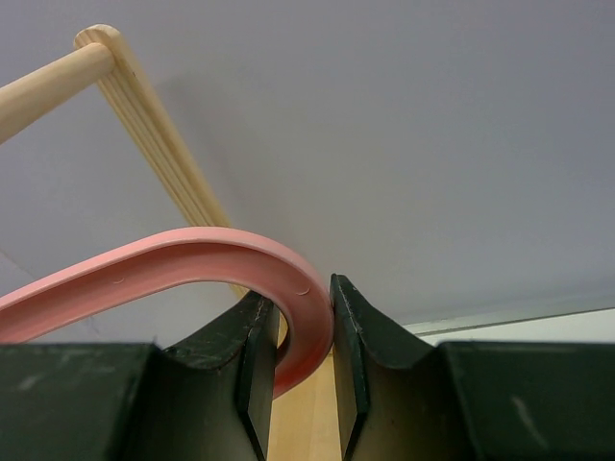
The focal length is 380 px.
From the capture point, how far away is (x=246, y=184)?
20.64 inches

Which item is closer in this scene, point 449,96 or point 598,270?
point 449,96

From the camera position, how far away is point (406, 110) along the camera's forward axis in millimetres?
440

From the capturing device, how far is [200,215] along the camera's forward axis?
0.472 meters

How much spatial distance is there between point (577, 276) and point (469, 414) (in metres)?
0.693

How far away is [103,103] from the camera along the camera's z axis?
45.8 cm

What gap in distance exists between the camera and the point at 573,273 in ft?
1.916

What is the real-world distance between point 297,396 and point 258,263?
1.957ft

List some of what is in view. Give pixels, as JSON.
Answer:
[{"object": "pink hanger", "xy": [192, 255]}]

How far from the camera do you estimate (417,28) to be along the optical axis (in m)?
0.384

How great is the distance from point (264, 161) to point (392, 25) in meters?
0.219

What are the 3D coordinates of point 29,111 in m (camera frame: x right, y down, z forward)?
(-0.203, -0.086, 0.274)

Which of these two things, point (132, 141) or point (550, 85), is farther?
point (132, 141)

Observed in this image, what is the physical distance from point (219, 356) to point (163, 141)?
15.47 inches

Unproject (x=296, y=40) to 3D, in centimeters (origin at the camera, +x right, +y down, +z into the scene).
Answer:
(-1.0, -20.1, 40.0)

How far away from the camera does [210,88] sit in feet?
1.441

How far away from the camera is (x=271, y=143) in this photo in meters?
0.481

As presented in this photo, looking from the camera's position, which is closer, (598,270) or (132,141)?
(132,141)
